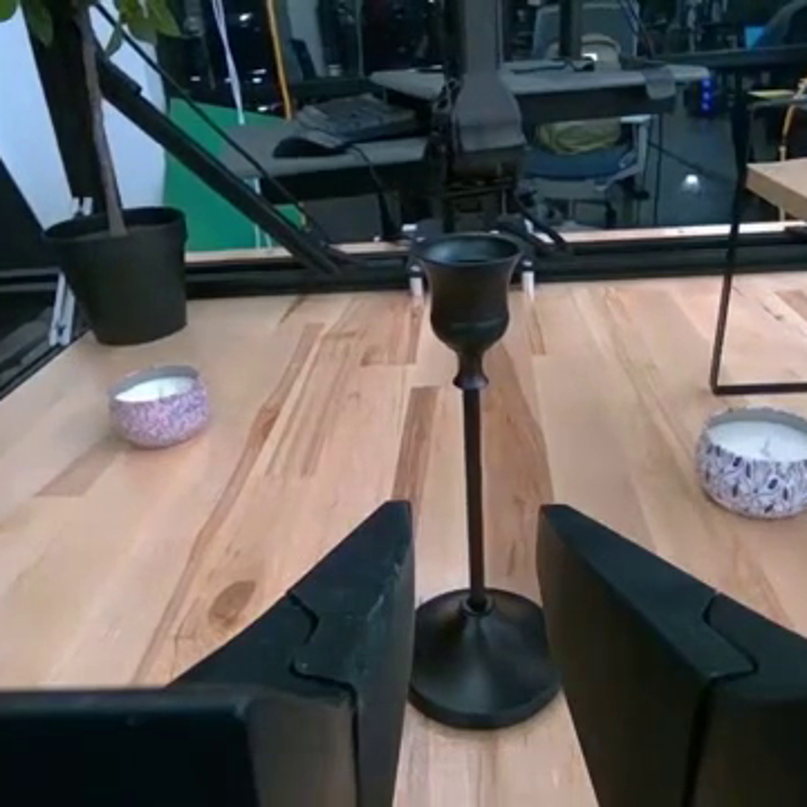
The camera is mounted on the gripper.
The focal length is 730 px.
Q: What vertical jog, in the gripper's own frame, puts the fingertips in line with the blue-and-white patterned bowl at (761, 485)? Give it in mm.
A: down by 102 millimetres
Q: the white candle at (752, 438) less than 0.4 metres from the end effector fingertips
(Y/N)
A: Y
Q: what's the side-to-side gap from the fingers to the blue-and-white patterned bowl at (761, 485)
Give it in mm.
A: right by 152 millimetres
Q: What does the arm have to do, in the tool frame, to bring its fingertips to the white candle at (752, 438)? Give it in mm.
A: right by 159 millimetres, down by 91 millimetres and forward by 248 millimetres
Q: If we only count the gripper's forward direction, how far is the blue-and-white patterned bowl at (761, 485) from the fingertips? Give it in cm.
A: 21.7 centimetres
